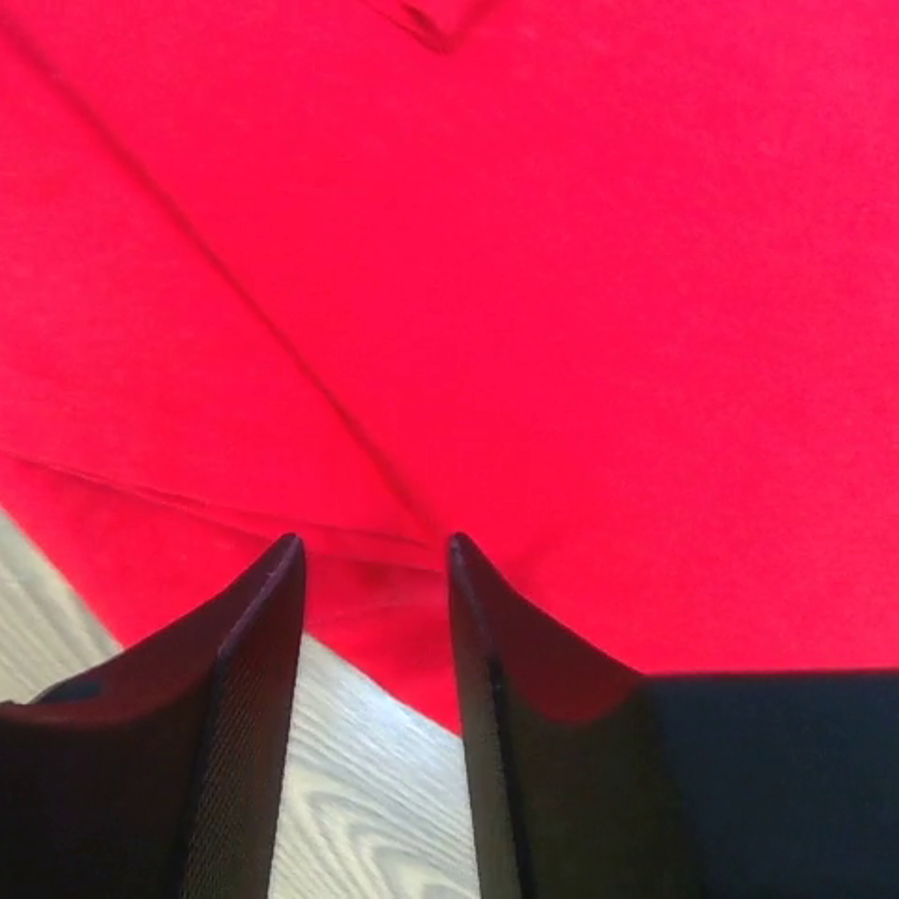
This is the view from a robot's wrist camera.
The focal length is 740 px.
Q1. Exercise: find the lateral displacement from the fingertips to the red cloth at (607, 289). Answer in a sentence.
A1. For the fingers to line up with the red cloth at (607, 289), the hand should shift 5.9 cm right.

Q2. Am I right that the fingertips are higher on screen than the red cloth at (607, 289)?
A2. No.

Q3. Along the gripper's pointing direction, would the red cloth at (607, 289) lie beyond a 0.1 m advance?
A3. No.

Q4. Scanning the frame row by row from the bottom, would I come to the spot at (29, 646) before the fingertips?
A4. Yes.

